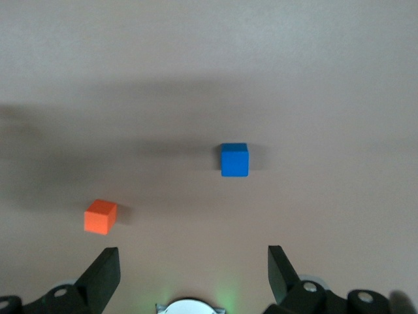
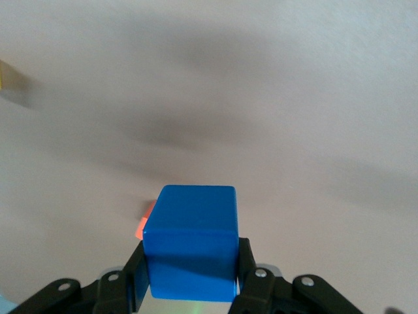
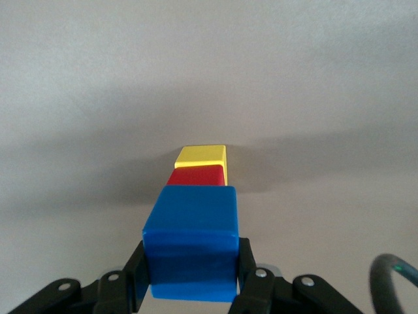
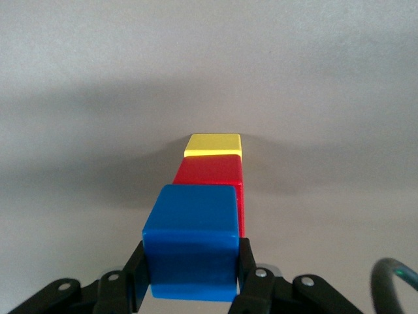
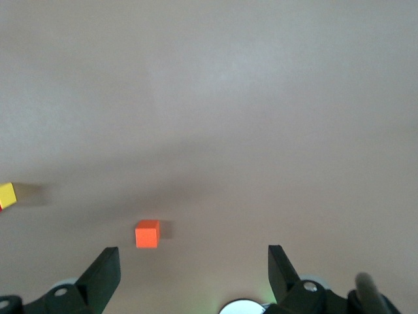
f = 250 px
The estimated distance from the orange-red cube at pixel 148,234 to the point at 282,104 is 0.44 metres.
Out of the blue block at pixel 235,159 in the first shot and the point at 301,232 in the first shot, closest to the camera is the blue block at pixel 235,159 in the first shot.
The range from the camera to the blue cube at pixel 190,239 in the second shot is 0.13 metres.
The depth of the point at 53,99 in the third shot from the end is 0.29 metres.
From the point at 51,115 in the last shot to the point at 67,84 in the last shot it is 0.08 metres.
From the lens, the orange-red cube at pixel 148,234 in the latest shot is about 0.60 metres away.
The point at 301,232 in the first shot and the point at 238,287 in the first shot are 0.22 metres apart.
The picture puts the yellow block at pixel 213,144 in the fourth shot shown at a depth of 0.23 metres.
